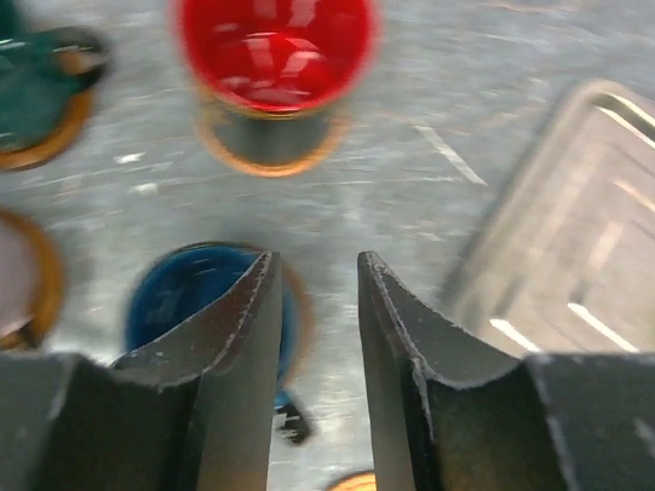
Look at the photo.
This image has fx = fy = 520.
The hand is nearer to either the dark brown coaster at 30,157 or the shiny silver tray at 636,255, and that one is the dark brown coaster.
